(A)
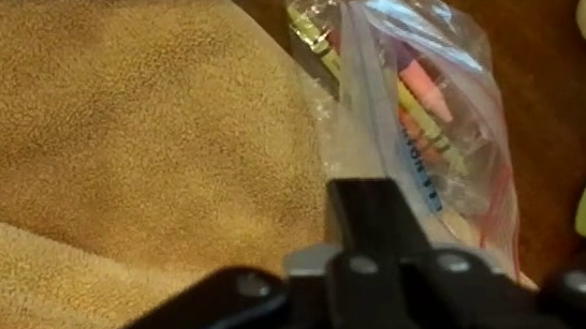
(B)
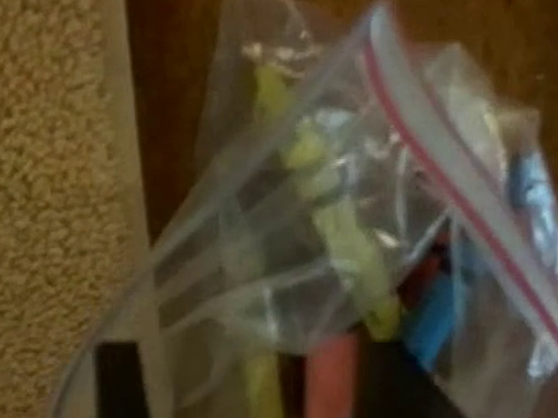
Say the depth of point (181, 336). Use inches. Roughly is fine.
about 8 in

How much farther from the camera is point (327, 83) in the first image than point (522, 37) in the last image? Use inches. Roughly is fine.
6 in

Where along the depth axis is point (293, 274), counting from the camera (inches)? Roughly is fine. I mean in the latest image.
about 8 in

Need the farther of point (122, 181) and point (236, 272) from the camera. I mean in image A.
point (122, 181)

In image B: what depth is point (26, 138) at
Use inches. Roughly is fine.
about 7 in

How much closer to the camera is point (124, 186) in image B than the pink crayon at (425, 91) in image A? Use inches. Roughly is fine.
7 in

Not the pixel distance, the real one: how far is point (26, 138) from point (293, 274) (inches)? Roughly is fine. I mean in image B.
about 2 in

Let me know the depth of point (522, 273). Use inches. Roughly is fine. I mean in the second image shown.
about 8 in

